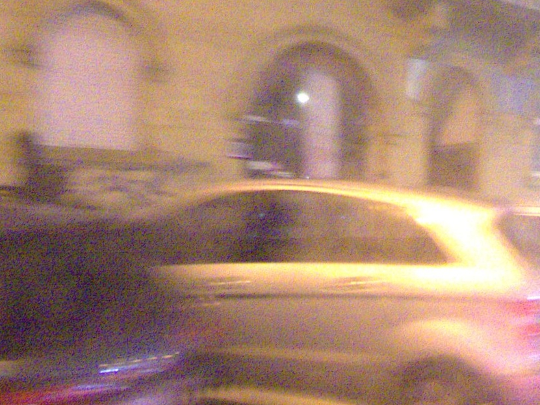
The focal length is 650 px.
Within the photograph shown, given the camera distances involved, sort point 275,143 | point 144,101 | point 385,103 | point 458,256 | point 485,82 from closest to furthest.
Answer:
1. point 458,256
2. point 144,101
3. point 385,103
4. point 485,82
5. point 275,143

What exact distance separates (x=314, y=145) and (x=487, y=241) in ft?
23.2

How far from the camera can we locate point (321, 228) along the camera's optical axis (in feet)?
12.9

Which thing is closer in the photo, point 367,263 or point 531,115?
point 367,263

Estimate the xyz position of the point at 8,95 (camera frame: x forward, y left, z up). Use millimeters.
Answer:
(8103, 3157, 1242)

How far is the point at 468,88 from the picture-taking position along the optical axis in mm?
12167

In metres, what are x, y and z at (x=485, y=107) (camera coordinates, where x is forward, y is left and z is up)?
(11.87, -4.03, 1.70)

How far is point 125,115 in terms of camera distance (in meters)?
8.95

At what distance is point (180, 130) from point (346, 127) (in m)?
4.92

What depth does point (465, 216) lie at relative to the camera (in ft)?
12.0

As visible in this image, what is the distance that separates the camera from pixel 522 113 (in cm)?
1234

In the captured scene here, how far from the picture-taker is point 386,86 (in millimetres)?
10777

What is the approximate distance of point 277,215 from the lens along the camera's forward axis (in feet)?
13.4

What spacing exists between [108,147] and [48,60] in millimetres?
1278

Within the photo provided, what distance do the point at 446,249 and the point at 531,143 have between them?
981 centimetres

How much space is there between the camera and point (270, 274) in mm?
3927

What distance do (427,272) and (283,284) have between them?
2.83ft

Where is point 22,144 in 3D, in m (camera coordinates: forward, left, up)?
(7.04, 2.61, 0.59)

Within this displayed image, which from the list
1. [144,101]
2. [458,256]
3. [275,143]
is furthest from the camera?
[275,143]

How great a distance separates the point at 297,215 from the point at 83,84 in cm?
568

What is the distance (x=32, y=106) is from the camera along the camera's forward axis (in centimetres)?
822

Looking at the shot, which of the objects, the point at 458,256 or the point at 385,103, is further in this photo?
the point at 385,103

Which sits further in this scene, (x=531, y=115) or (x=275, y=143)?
(x=275, y=143)
